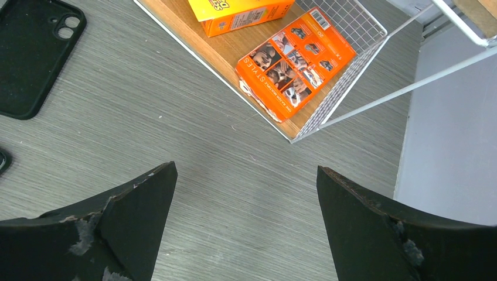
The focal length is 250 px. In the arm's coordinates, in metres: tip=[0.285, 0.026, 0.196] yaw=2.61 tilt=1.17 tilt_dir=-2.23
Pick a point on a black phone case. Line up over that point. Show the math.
Black phone case: at (35, 51)
Spot straight below the gripper: (205, 191)
Offset right in the picture ≈ -0.206 m
Offset up in the picture ≈ 0.155 m
Picture right, in the arm's axes = (cos(yaw), sin(yaw)) = (cos(2.61), sin(2.61)) = (-0.862, 0.507)
Picture up, in the arm's axes = (-sin(yaw), cos(yaw)) = (-0.507, -0.862)
Move = offset right × picture right + offset up × picture up = -0.206 × (-0.862, 0.507) + 0.155 × (-0.507, -0.862) = (0.099, -0.238) m
New position = tip + move = (0.285, 0.026) + (0.099, -0.238) = (0.384, -0.212) m
Distance to move = √(0.099² + (-0.238)²) = 0.258 m
Lined up already (within 0.02 m)? 0.258 ≥ 0.02, so no
